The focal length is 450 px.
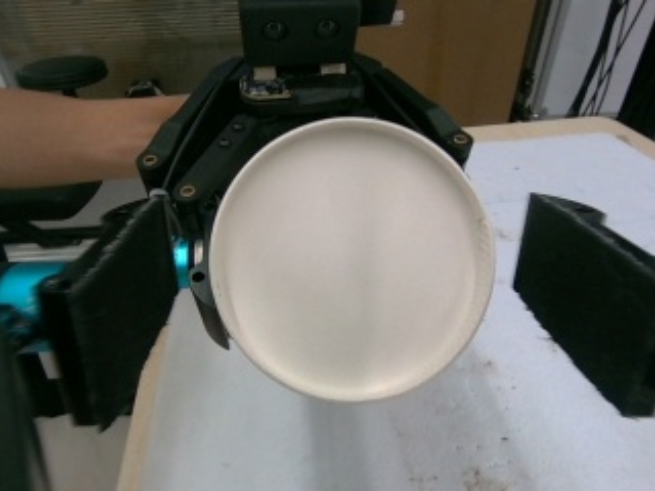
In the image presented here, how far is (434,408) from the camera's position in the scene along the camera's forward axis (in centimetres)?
26.1

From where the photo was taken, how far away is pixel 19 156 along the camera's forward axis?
0.324 meters

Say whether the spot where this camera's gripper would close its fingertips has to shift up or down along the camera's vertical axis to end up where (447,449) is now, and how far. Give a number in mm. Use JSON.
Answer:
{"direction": "down", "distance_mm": 103}

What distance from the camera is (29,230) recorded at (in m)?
1.445

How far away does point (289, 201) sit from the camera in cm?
9.3

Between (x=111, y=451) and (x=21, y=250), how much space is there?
1.372 metres

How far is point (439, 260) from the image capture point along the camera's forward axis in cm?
9.5

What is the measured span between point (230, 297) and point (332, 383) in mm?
29

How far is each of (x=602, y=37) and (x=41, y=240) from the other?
1732mm

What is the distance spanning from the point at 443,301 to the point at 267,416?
0.644ft

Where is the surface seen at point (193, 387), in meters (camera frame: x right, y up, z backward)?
(-0.084, -0.089, -0.276)

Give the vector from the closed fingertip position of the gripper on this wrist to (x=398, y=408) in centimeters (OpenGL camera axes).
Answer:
(3.7, -8.9, -14.9)

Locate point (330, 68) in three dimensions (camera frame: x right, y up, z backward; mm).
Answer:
(1, 76, -192)

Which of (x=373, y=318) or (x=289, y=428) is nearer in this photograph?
(x=373, y=318)

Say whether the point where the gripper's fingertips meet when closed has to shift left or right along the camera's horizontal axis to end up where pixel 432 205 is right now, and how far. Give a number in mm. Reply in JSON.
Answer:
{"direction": "right", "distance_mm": 18}

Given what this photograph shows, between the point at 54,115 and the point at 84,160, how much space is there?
0.040 metres

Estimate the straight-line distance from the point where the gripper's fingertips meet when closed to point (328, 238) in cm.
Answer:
2.1

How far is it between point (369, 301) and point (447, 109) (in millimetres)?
1947

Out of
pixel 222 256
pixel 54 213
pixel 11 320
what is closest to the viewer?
pixel 11 320

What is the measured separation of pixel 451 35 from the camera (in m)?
1.710

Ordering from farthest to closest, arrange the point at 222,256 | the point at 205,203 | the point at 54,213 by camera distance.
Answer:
the point at 54,213 > the point at 205,203 > the point at 222,256

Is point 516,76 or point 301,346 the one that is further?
point 516,76

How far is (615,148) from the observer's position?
1.733 ft

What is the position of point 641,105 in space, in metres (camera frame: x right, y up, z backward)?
(0.853, 0.381, -1.233)

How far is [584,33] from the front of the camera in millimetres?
1765

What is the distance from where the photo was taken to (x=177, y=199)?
142 millimetres
